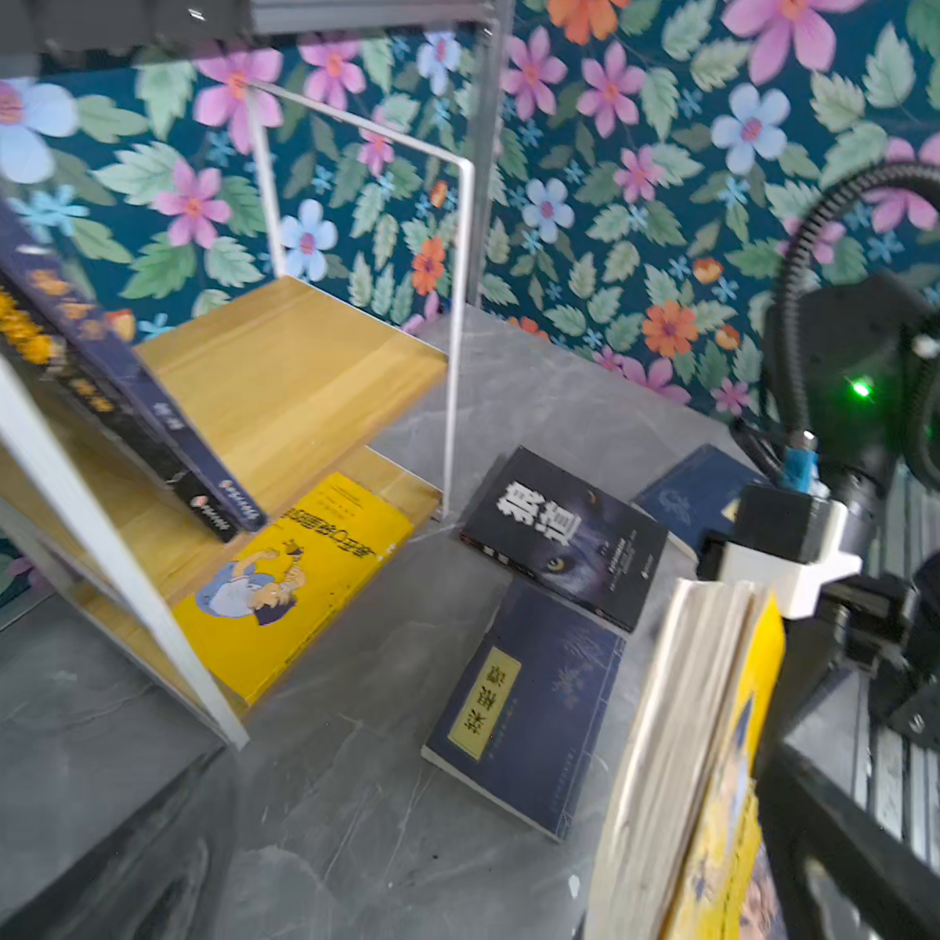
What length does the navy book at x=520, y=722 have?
roughly 7.3 in
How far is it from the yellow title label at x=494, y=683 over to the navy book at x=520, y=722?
roughly 1.5 in
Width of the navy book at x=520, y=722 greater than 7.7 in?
no
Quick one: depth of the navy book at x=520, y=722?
roughly 18.0 in
